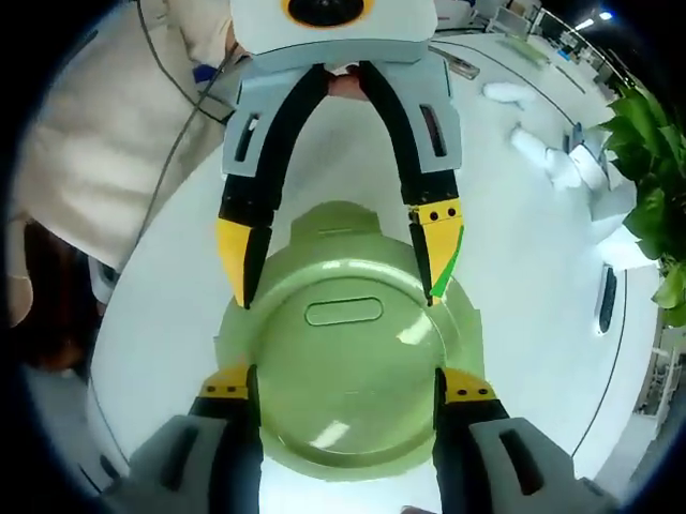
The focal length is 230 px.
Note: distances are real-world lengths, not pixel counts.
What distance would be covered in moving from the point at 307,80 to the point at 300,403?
17.5cm

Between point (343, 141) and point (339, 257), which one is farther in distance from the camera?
point (343, 141)

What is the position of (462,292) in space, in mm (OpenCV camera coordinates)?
(64, 17, 125)

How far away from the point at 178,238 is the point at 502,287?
36.0cm

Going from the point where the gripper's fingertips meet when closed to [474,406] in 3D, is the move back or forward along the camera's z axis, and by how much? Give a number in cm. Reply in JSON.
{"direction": "back", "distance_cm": 6.4}

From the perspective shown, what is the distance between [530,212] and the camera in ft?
0.724

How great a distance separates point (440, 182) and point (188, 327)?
252 millimetres

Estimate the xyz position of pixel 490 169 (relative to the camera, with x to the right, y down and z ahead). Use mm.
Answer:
(169, -119, 231)

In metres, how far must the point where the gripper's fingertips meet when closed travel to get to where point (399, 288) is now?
0.044

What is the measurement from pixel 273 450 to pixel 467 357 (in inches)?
5.38

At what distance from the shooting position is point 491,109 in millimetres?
261

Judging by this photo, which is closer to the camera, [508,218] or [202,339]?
[202,339]

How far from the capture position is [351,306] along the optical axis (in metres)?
0.127

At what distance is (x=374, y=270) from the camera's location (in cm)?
12.7

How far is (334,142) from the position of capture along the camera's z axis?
0.231 metres

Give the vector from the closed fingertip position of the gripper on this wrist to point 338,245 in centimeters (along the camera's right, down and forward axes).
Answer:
(-2.1, -6.6, 0.0)

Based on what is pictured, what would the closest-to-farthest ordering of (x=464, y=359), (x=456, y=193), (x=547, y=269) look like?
(x=456, y=193), (x=464, y=359), (x=547, y=269)

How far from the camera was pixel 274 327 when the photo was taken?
4.84 inches

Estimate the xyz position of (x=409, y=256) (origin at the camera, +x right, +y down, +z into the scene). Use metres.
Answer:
(0.031, -0.004, 0.127)

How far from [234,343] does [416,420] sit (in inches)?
4.70

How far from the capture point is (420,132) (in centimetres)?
8.5

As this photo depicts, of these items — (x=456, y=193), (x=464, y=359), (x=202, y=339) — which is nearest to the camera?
(x=456, y=193)

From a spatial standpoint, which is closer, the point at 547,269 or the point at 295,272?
the point at 295,272

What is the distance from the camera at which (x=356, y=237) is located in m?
0.129

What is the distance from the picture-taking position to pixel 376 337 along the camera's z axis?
123 mm

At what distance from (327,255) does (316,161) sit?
147 mm

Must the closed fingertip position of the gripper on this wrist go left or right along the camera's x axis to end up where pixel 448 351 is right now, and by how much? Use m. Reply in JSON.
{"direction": "right", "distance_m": 0.044}
